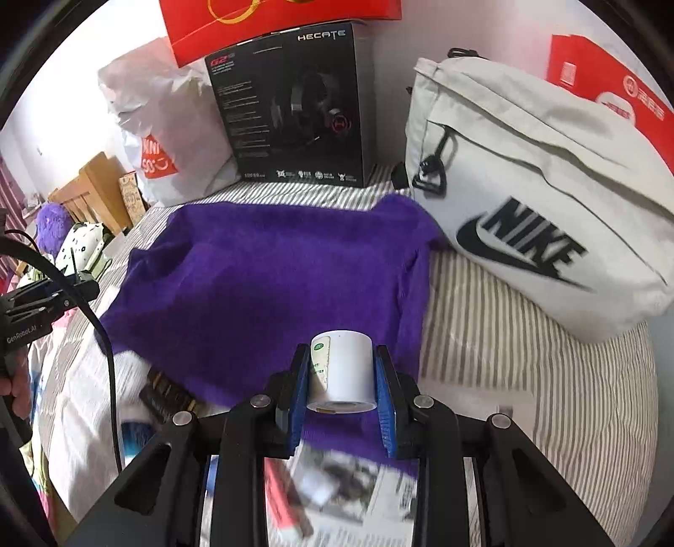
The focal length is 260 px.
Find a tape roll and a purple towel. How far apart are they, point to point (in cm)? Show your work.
Tape roll: at (342, 371), depth: about 9.6 cm
Purple towel: at (218, 304), depth: about 24.5 cm
Gap in the image plane: about 12.8 cm
Depth gap = 24.5 - 9.6 = 14.9 cm
Distance = sqrt(gap in the image plane^2 + depth gap^2) = sqrt(12.8^2 + 14.9^2) = 19.6 cm
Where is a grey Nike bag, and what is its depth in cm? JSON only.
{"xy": [534, 179], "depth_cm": 15.2}
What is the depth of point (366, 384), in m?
0.094
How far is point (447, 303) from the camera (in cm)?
22.9
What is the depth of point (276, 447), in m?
0.061
